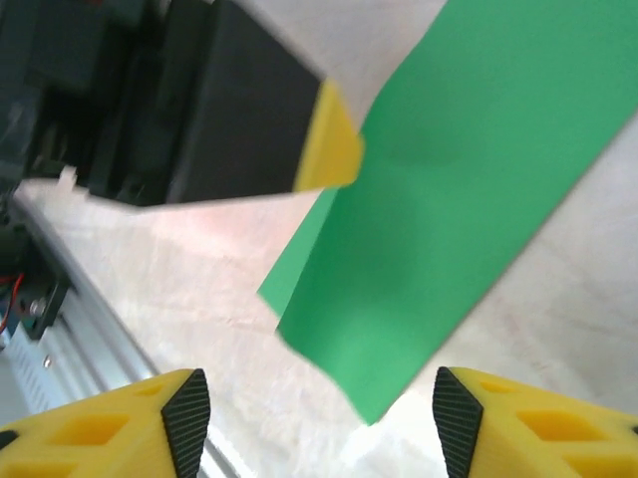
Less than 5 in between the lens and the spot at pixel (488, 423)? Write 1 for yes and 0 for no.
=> 1
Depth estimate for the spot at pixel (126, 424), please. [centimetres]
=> 6.6 cm.
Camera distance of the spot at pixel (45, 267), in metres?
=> 0.355 m.
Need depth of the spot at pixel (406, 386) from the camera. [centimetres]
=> 16.6 cm.
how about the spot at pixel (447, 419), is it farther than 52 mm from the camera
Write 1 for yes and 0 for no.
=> 1
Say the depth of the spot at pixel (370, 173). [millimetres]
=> 192 mm.
